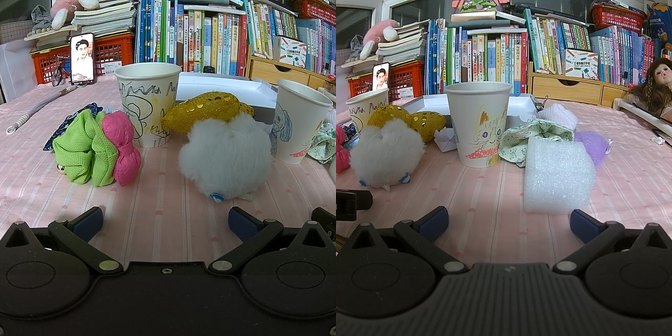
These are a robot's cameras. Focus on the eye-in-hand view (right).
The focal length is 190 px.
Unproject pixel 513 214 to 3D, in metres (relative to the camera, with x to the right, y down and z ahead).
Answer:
(0.008, 0.039, 0.158)

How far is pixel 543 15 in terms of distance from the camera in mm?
512

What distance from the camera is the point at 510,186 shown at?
191mm

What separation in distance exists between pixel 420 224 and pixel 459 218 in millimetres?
60

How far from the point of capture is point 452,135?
0.237 metres

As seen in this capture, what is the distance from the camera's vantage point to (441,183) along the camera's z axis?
19.3cm

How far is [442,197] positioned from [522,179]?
8.3 centimetres

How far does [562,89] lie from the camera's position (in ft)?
1.877

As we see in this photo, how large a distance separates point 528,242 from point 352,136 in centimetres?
35.2

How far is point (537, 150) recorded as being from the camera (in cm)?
15.6

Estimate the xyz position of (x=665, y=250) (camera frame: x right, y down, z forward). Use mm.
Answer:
(62, 33, 50)

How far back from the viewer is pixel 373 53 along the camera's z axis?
50.1 centimetres

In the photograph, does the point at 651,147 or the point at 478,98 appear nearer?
the point at 478,98

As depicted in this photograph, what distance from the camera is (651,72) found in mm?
376

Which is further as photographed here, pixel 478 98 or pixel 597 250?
pixel 478 98

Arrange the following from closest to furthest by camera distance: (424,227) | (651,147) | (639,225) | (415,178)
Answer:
(424,227) → (639,225) → (415,178) → (651,147)

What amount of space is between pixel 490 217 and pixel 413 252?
0.092 m

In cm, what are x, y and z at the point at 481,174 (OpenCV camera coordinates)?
(-2.5, 0.7, 21.0)

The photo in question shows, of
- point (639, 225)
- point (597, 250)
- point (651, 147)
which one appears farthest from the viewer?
point (651, 147)

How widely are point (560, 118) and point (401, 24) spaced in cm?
108.3

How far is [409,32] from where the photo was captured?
0.510m

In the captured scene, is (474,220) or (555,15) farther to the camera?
(555,15)

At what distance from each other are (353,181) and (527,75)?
1.881ft
